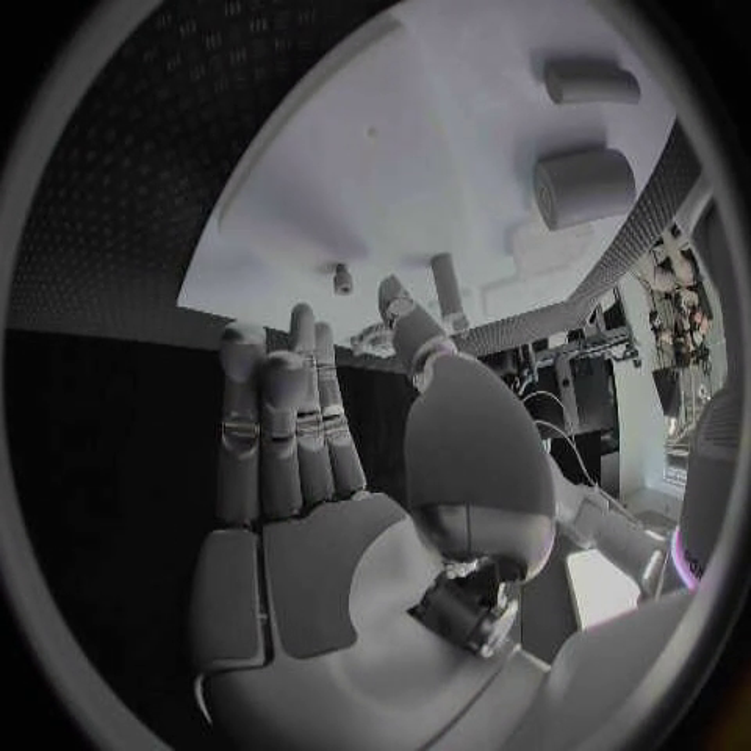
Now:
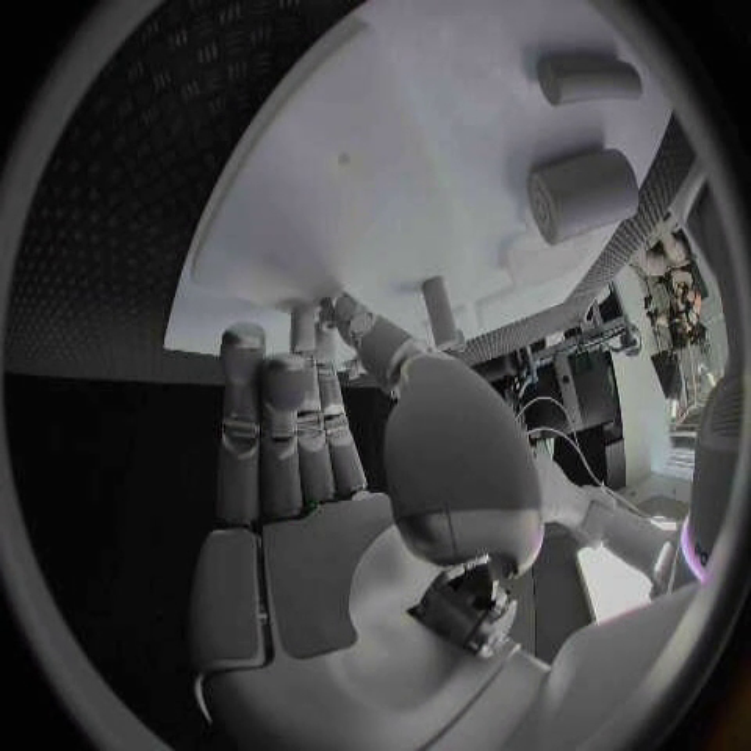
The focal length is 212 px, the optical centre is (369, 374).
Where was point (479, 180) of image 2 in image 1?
[488, 167]
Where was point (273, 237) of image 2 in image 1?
[301, 197]
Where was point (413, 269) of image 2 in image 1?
[424, 245]
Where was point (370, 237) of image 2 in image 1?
[387, 208]
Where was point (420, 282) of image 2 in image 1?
[429, 257]
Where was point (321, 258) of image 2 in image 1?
[342, 224]
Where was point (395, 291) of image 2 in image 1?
[405, 265]
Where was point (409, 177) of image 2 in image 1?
[425, 157]
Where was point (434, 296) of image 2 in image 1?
[442, 275]
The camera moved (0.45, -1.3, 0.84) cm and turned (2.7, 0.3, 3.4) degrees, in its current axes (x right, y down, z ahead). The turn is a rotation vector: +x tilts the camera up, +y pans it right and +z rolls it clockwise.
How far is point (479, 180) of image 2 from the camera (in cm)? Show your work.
In image 1: (488, 167)
Lens distortion: too large to triangulate
Estimated depth ≈ 7.9 cm
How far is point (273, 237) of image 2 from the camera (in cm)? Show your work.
In image 1: (301, 197)
Lens distortion: too large to triangulate
Estimated depth ≈ 7.3 cm
